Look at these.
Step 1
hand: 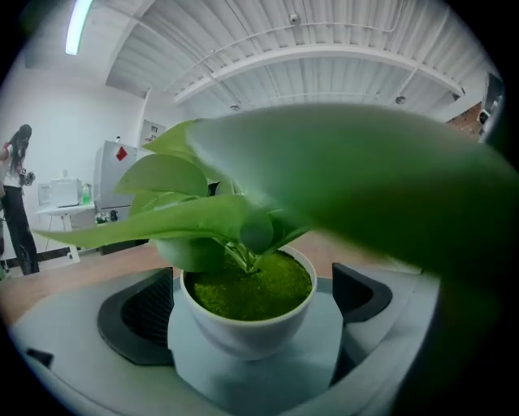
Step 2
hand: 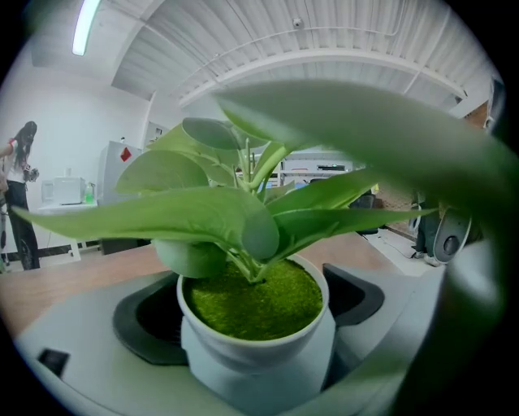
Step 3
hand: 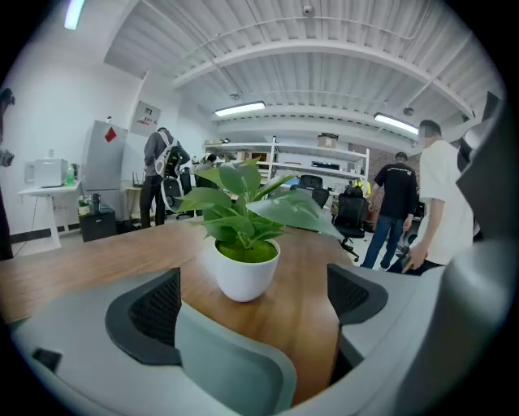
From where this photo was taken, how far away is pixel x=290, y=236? approx. 0.45 m
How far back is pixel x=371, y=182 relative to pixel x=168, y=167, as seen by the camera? approx. 2.89 m
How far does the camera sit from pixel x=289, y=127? approx. 2.83 m
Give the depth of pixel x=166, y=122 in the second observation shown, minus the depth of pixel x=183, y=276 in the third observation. 1.56 m
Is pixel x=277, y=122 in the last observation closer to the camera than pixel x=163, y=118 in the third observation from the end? no
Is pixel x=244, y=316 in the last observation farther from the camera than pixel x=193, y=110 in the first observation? no
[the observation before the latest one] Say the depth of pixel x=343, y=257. approx. 0.26 m
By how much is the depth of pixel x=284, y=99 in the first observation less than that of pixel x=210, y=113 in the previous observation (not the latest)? 0.42 m
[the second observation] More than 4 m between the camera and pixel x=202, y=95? no
